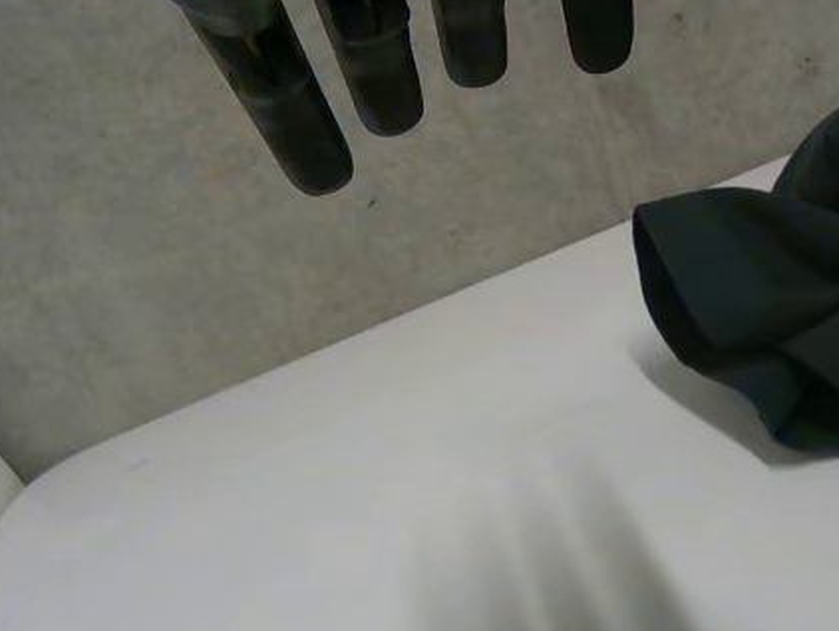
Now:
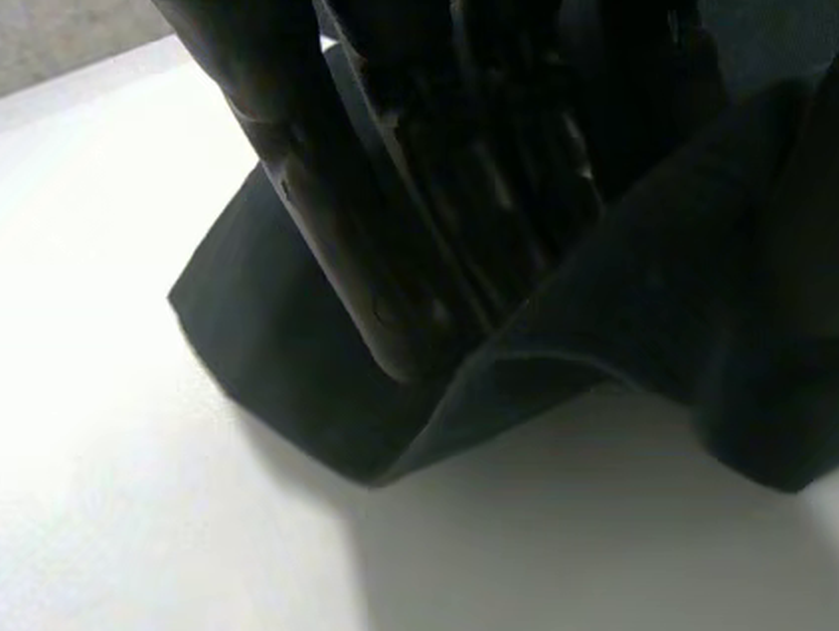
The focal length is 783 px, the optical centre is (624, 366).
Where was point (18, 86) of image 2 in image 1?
[266, 367]
